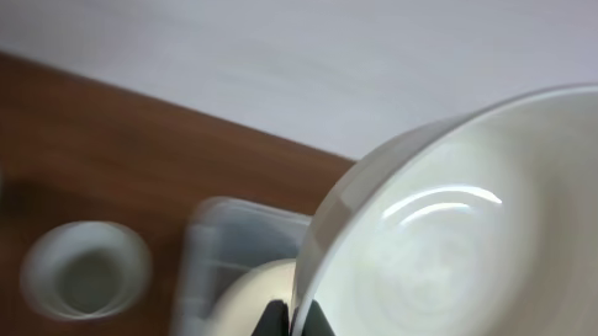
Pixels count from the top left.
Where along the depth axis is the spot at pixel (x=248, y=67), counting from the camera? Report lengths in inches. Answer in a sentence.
The spot at pixel (x=248, y=67) has a depth from the camera of 18.1 in.
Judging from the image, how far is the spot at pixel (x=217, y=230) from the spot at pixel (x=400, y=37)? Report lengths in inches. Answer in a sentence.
In the real scene, the spot at pixel (x=217, y=230) and the spot at pixel (x=400, y=37) are separated by 10.5 in, point to point.
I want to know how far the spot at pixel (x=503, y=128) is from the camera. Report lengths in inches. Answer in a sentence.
The distance between the lens and the spot at pixel (x=503, y=128) is 4.7 in.
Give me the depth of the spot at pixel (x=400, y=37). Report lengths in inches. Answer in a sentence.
Looking through the camera, the spot at pixel (x=400, y=37) is about 16.3 in away.
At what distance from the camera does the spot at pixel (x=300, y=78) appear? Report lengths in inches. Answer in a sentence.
Relative to the camera, the spot at pixel (x=300, y=78) sits at a depth of 18.5 in.
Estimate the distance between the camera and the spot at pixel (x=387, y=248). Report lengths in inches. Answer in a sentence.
The camera is separated from the spot at pixel (x=387, y=248) by 5.0 in.
